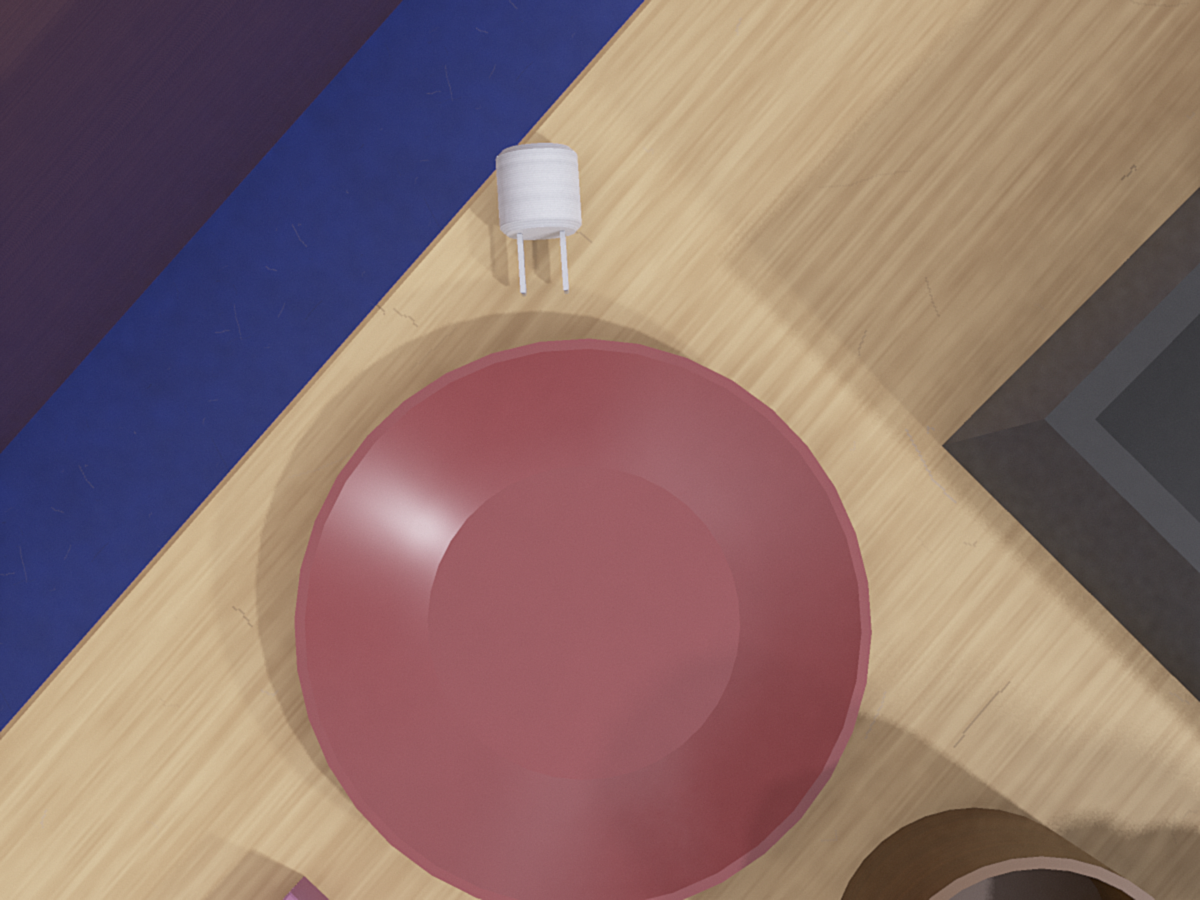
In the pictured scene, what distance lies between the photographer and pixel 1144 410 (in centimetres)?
51.4

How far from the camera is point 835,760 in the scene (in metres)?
0.487

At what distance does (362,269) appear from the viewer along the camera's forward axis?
1.383m

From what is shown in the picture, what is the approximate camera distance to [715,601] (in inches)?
20.09

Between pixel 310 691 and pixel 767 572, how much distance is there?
0.453 feet

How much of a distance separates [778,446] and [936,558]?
0.064 m

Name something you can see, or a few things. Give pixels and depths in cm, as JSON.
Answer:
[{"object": "plug", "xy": [538, 197], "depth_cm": 49.5}]

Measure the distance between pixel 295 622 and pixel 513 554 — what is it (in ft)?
0.223

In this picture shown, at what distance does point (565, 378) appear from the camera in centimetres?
49.8

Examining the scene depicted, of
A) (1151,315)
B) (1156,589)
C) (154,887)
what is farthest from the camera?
(154,887)

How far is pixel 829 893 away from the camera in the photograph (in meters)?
0.510

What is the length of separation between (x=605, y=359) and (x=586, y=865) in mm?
147

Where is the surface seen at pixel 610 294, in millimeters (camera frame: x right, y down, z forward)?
(3, -47, 519)

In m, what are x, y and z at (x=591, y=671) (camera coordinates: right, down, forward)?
(-0.003, 0.066, 0.509)

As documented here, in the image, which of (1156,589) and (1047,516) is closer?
(1156,589)

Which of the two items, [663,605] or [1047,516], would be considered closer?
[1047,516]

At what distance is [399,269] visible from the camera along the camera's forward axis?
4.536ft

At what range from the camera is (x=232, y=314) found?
4.530 ft
